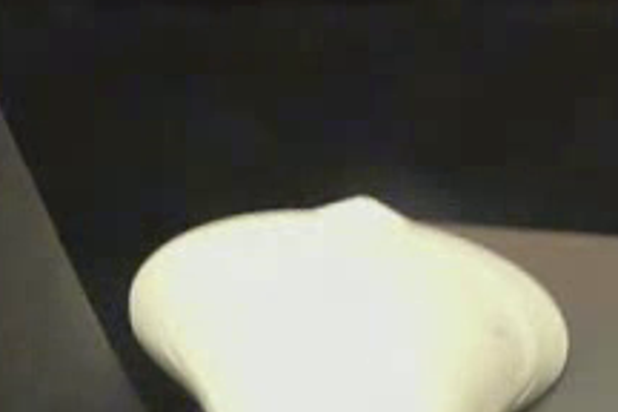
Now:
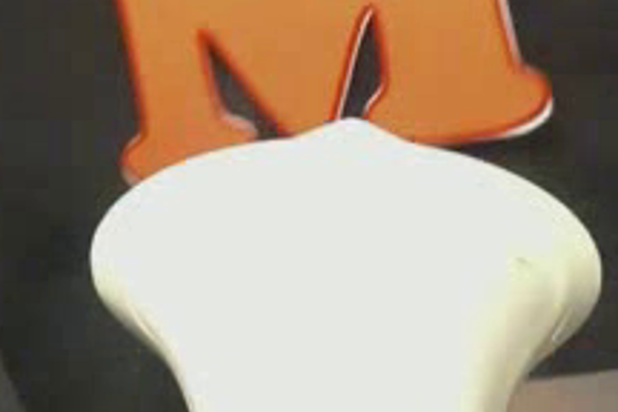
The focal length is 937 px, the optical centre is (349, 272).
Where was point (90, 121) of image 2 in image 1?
out of view
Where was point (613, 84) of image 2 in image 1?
out of view
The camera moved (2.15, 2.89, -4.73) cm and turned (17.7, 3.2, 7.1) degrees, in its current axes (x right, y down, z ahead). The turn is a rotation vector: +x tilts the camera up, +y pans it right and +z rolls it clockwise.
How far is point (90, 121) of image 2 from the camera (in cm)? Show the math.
Match in image 1: out of view, so can't triangulate
Depth ~ 82.9 cm
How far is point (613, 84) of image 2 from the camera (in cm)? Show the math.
Match in image 1: out of view, so can't triangulate
Depth ~ 78.8 cm
